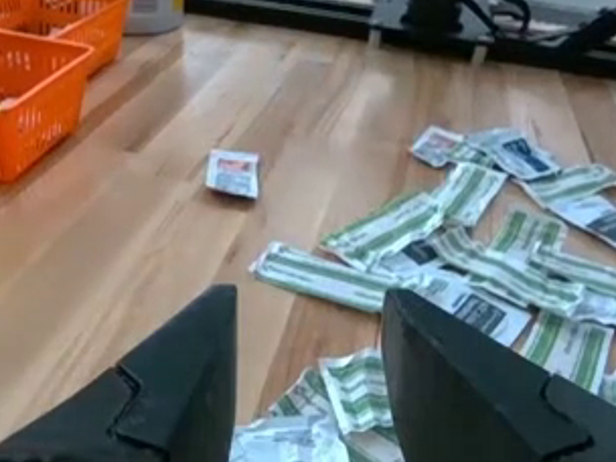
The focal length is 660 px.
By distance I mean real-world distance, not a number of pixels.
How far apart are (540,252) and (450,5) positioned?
0.38 m

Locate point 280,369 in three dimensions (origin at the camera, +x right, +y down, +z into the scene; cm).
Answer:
(-1.3, 6.1, 29.2)

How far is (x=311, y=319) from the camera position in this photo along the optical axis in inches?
12.70

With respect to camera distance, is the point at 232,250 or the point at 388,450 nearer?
the point at 388,450

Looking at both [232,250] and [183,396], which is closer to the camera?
[183,396]

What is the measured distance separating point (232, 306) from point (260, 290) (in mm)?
240

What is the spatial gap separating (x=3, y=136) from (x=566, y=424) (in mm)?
365

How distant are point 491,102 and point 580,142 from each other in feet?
0.29

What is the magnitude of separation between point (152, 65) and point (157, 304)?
0.34m

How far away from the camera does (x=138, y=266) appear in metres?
0.34

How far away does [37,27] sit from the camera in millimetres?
587

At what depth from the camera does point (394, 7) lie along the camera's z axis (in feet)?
2.40

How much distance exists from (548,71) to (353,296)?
0.45 m

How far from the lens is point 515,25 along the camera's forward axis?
71.6cm

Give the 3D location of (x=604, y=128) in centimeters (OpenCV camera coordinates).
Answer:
(24.9, -8.7, 57.1)

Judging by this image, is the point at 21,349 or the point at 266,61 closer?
the point at 21,349

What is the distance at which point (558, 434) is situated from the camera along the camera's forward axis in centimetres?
6.4

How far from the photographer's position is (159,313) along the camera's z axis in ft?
1.03

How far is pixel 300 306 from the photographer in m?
0.33

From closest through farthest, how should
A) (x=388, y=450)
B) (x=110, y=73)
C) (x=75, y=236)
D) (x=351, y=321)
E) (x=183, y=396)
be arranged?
(x=183, y=396)
(x=388, y=450)
(x=351, y=321)
(x=75, y=236)
(x=110, y=73)

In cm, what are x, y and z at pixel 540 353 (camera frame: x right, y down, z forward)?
(10.8, 5.7, 31.8)

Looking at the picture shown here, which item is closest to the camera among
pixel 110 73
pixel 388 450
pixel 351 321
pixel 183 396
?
pixel 183 396

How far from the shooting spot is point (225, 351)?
0.09 meters
